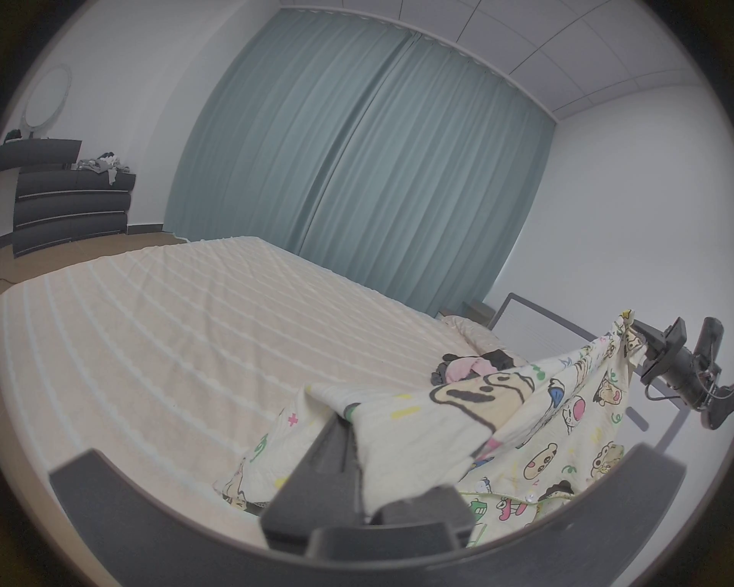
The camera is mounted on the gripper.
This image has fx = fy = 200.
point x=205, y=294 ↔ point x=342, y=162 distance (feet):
5
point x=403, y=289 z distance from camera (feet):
6
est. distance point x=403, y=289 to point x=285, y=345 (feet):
4
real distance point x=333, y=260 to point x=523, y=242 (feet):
6
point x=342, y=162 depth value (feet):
5
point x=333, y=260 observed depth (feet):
5
